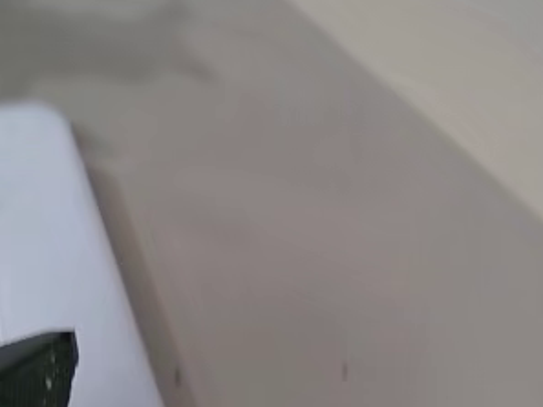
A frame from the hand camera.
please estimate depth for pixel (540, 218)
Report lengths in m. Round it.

0.32

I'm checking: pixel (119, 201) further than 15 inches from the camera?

no

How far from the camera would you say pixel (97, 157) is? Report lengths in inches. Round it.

12

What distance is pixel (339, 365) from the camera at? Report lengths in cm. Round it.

23

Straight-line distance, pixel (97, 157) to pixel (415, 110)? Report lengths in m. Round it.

0.16

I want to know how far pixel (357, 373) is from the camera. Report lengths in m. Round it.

0.22

